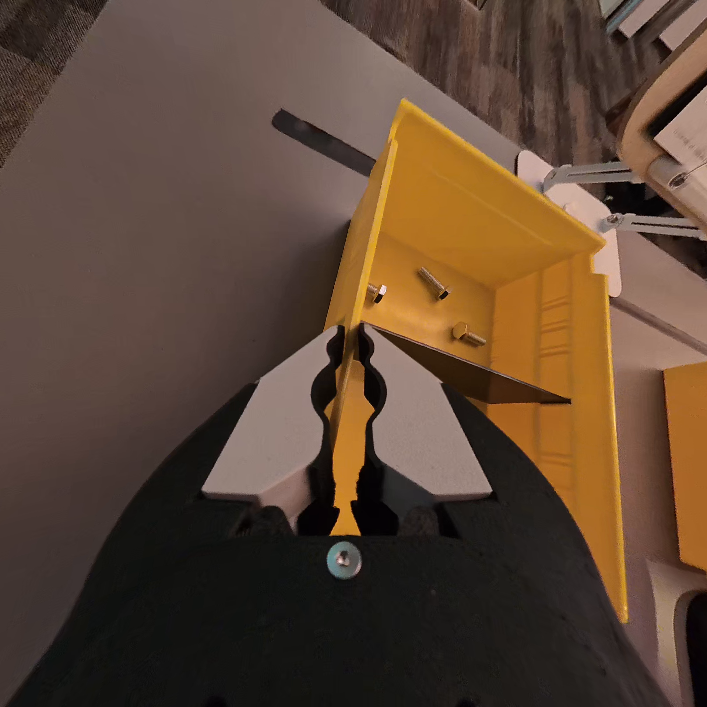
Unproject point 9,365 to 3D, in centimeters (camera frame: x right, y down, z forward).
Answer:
(-19.2, 0.6, 16.6)

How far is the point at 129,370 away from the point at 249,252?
11.8 cm

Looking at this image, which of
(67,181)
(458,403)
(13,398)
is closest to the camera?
(458,403)

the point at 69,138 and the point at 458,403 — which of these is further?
the point at 69,138

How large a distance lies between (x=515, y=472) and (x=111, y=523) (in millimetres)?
216

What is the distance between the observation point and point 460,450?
2.89 inches

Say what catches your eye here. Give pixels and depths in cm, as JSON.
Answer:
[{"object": "yellow bin", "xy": [478, 214], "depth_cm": 25.2}, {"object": "grey table", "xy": [153, 267], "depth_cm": 20.4}, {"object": "black divider", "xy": [478, 376], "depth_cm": 22.3}, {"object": "black strip", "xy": [325, 143], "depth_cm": 28.5}]

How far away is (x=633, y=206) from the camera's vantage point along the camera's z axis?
1.954 meters

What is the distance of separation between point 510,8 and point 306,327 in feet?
10.517

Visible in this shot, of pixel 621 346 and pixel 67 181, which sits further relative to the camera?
pixel 621 346

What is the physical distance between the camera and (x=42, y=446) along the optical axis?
16.5 cm

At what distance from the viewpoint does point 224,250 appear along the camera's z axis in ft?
0.744

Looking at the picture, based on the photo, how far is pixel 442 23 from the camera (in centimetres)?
169.4

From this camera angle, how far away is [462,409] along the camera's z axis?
0.280ft

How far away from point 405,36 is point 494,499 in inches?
88.22

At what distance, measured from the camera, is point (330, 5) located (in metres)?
1.361

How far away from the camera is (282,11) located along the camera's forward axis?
0.294 metres

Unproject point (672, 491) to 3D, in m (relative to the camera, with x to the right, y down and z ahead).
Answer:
(0.442, 0.190, 0.411)
